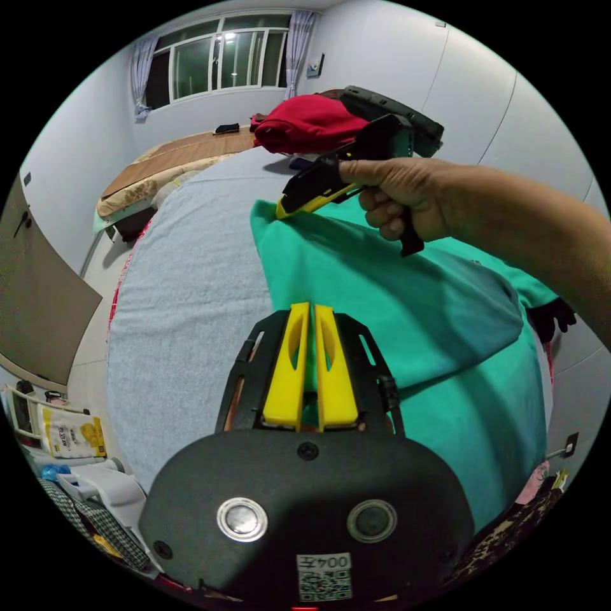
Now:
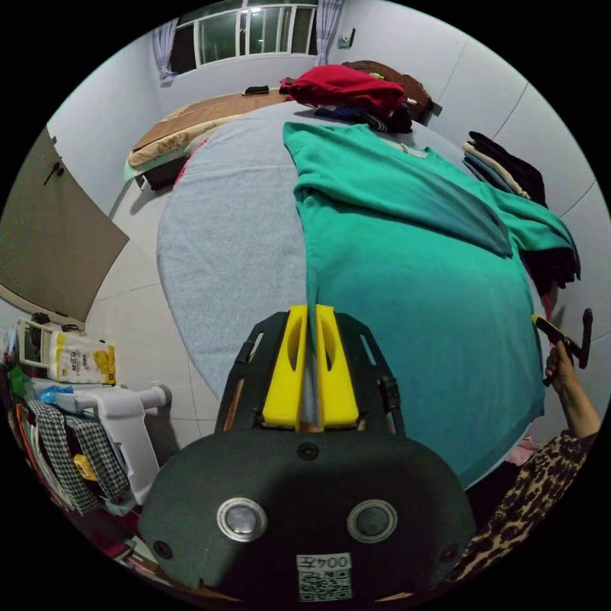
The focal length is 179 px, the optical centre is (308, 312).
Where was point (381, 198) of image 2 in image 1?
[408, 357]
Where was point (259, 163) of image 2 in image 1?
[216, 295]
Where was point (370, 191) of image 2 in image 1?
[394, 349]
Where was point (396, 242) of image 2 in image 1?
[424, 424]
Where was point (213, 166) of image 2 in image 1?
[150, 297]
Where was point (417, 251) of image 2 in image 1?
[444, 420]
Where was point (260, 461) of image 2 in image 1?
on the gripper
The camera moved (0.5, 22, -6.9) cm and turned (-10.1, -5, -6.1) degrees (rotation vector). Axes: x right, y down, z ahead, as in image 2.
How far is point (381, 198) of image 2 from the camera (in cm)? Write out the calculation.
Match in image 1: (408, 357)
Lens distortion: too large to triangulate
Estimated depth ≈ 24.9 cm
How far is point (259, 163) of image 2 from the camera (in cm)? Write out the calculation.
Match in image 1: (216, 295)
Lens distortion: too large to triangulate
Estimated depth ≈ 26.9 cm
